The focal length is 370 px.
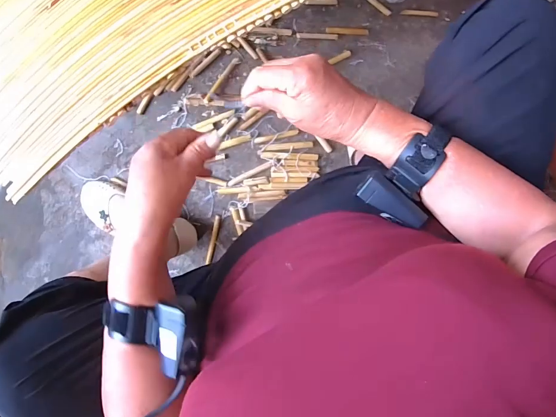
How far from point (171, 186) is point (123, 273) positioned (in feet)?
0.280

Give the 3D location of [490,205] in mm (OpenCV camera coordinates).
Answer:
(188, -2, 286)

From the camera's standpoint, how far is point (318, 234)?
32.9 cm

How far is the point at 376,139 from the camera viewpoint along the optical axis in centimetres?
32.2

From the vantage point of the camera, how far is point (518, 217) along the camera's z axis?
0.275 meters

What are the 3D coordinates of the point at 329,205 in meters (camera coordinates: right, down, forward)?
(0.051, -0.003, 0.367)

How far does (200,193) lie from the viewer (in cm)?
67.4

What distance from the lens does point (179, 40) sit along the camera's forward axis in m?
0.315

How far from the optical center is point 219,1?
12.17 inches

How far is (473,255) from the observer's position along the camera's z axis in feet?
0.723

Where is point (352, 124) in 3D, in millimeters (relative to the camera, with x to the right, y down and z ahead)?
(67, -76, 320)

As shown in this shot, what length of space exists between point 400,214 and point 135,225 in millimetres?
236

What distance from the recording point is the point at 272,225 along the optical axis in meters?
0.376

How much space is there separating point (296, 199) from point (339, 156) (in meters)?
0.314

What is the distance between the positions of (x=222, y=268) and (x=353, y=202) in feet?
0.499

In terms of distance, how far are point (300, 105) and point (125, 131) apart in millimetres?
461

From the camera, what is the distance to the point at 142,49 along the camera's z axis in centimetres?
31.3
